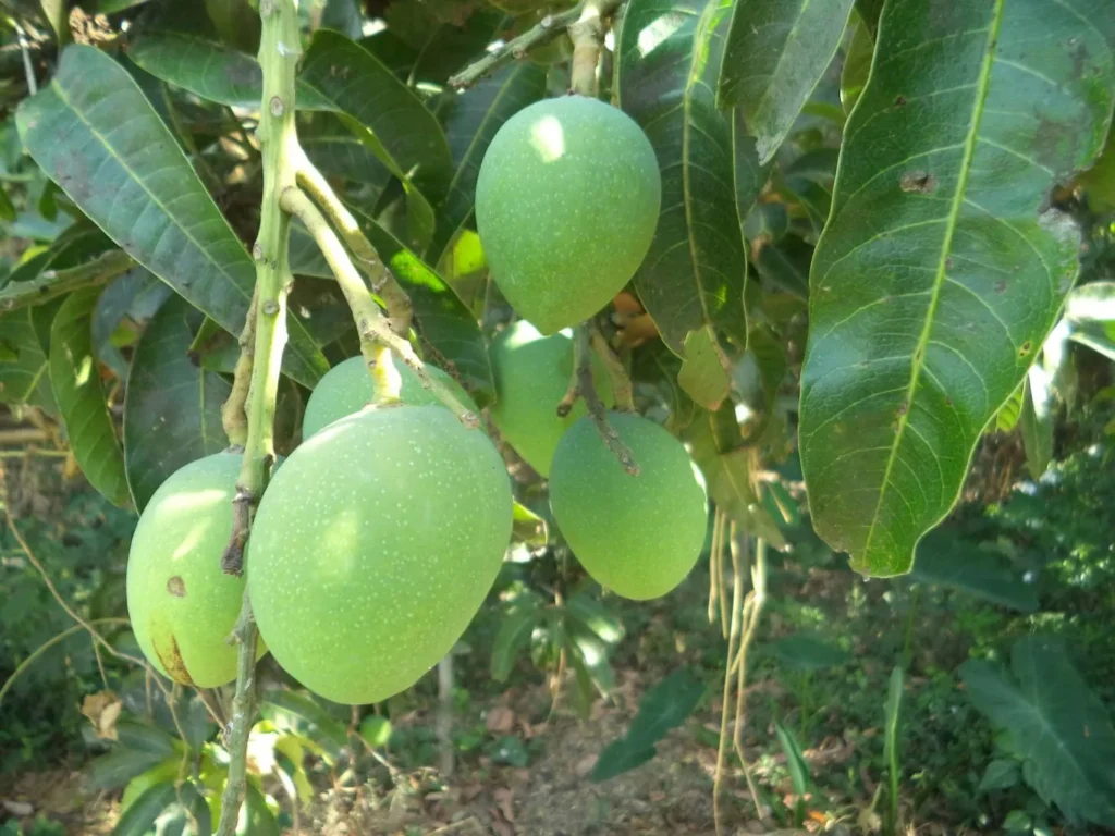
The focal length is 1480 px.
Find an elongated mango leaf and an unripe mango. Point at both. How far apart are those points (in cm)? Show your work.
Elongated mango leaf: pixel (146, 192), depth ≈ 50.8 cm
Unripe mango: pixel (377, 549), depth ≈ 40.8 cm
Difference in the image plane ≈ 14.6 cm
Depth difference = 50.8 - 40.8 = 10.0 cm
Distance = sqrt(difference in the image plane^2 + depth difference^2) = sqrt(14.6^2 + 10.0^2) = 17.7 cm
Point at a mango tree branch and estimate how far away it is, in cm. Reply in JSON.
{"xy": [369, 316], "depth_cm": 42.8}
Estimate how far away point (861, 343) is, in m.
0.428
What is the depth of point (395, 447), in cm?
42.0
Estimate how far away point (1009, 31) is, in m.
0.418
